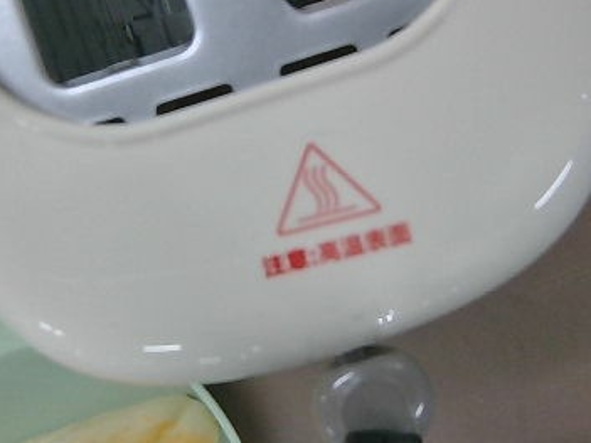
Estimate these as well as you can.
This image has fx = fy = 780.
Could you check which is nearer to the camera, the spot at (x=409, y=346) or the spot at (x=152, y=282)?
spot at (x=152, y=282)
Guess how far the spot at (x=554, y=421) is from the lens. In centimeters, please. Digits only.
29.8
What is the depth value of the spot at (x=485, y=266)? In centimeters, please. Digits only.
13.3
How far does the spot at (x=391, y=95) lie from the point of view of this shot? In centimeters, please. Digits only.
12.8
